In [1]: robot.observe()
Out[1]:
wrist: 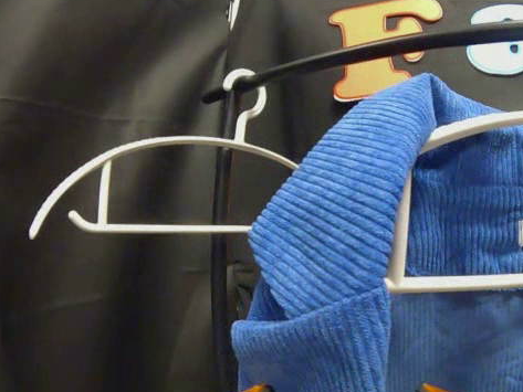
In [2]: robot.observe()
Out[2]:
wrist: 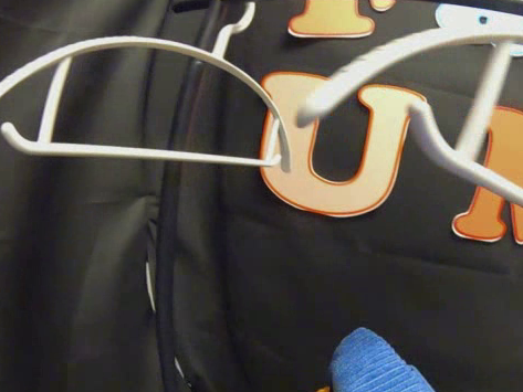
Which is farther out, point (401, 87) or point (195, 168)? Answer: point (195, 168)
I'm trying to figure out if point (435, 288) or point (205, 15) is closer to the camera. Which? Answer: point (205, 15)
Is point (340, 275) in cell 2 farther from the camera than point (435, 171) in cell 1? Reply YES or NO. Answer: YES
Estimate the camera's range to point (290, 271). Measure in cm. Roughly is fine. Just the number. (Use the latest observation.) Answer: 79
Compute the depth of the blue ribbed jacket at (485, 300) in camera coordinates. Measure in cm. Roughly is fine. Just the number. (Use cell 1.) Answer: 14
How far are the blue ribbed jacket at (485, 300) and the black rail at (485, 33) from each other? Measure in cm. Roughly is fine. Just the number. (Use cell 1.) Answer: 21
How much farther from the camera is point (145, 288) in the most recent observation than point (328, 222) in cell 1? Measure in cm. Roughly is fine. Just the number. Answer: 74
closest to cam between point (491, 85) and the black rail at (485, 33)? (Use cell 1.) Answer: black rail at (485, 33)
